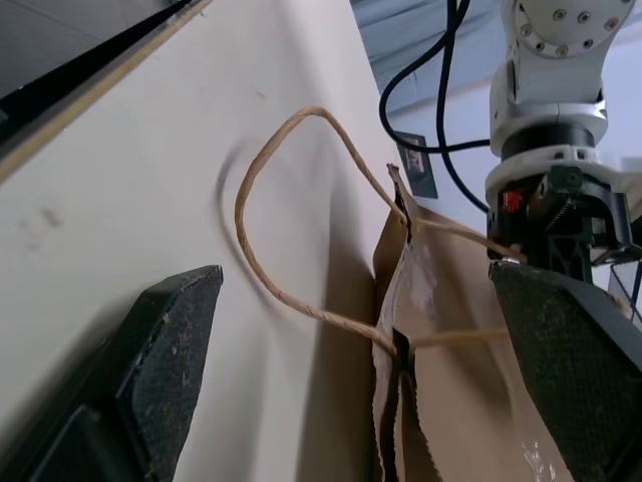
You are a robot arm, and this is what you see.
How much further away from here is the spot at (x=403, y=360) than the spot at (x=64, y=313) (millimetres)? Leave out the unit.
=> 62
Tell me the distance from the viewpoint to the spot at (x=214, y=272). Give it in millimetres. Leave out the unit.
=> 89
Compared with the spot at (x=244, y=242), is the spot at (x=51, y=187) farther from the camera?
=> Nope
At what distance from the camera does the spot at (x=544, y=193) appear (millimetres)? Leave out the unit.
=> 183
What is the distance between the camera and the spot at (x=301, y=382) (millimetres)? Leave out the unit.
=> 140
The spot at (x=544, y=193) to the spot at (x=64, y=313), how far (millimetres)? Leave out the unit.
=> 192
